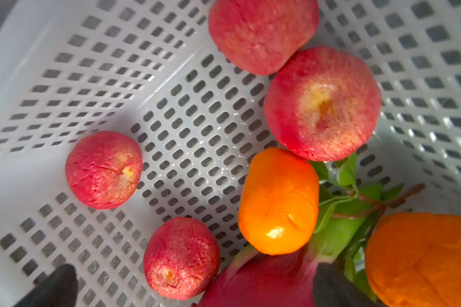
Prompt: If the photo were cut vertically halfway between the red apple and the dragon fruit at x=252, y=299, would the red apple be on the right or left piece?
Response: left

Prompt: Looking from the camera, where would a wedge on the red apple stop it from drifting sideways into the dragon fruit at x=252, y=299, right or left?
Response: right

